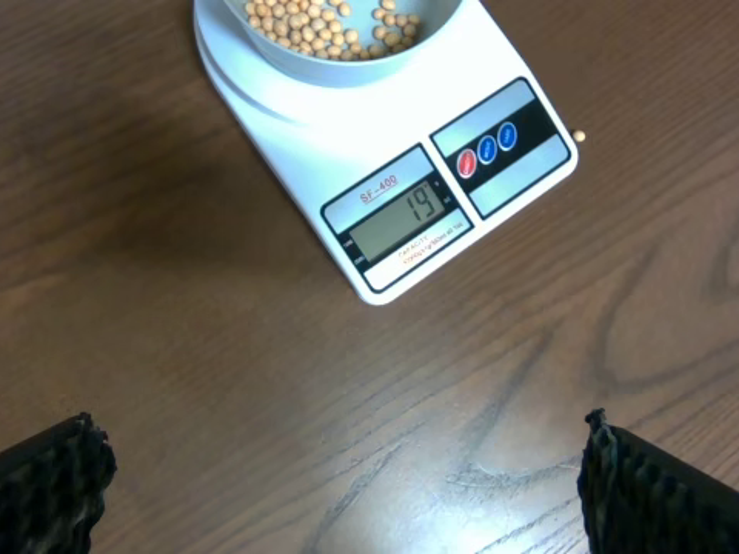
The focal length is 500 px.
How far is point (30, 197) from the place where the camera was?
26.4 centimetres

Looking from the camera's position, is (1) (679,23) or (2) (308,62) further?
(1) (679,23)

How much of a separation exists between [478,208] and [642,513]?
213 mm

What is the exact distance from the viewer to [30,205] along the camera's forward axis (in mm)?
263

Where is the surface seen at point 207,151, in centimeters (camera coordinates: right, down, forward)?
(-9.2, -7.1, 27.9)

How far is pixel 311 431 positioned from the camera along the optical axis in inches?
10.54

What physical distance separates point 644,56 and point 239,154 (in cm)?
26.1

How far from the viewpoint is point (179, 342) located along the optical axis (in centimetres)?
26.5

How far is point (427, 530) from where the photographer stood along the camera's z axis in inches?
10.60

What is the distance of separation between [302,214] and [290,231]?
0.01 metres

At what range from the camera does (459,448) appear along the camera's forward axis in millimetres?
277

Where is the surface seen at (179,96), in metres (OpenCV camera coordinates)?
(-0.109, -0.103, 0.281)

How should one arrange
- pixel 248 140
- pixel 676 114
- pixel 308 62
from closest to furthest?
pixel 308 62 → pixel 248 140 → pixel 676 114

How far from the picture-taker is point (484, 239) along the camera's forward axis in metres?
0.29

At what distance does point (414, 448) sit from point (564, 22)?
27.5 centimetres

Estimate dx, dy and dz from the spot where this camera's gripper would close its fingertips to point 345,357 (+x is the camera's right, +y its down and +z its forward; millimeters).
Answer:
(-9, 11, 180)

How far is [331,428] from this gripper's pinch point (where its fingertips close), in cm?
18.1

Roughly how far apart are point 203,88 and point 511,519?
29.7 centimetres

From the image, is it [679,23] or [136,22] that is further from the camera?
[679,23]

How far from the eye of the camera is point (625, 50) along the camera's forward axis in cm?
32.0

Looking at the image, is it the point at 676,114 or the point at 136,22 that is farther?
the point at 676,114

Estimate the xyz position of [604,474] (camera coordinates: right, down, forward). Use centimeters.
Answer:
(4.1, 3.5, 9.0)

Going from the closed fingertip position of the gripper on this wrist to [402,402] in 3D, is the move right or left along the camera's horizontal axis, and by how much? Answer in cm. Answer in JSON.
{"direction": "right", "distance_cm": 2.2}

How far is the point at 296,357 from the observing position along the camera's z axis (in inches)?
10.69

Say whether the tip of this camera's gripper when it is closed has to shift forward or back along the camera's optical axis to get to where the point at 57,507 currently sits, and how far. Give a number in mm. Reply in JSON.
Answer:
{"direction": "back", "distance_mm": 18}

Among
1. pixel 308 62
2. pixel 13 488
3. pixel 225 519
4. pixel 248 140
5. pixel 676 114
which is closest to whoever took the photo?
pixel 13 488

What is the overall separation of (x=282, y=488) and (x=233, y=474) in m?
0.03
